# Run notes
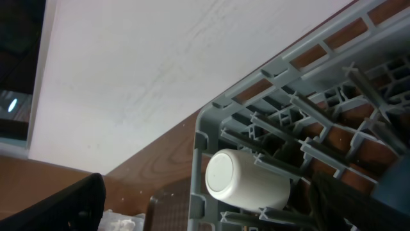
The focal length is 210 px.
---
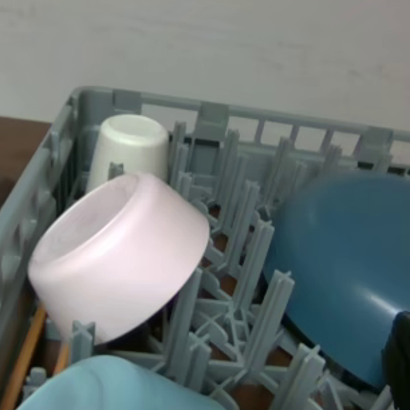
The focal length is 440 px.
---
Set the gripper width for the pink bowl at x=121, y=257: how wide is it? roughly 103 mm
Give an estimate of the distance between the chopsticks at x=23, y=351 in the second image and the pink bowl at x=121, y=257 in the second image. Around 94 mm.
